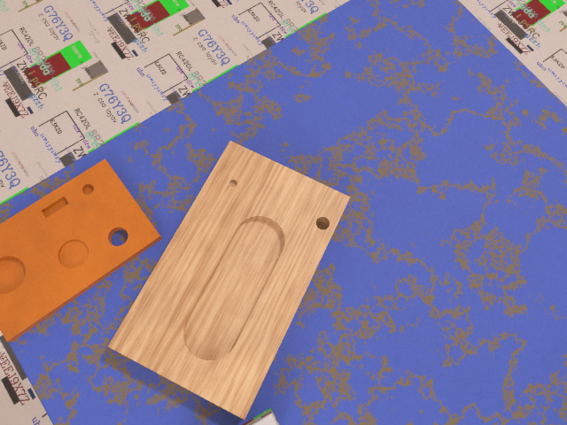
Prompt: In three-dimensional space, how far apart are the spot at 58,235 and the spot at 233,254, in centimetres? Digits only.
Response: 16

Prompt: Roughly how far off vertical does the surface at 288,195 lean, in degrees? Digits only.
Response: 90

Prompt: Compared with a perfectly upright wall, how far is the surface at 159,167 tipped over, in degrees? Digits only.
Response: 90

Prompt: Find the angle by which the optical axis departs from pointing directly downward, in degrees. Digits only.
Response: 18

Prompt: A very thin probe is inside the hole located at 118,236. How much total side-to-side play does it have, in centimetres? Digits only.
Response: 2

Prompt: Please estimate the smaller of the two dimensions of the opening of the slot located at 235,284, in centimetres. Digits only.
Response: 5

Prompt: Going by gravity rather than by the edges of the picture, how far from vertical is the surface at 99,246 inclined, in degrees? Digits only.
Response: 90

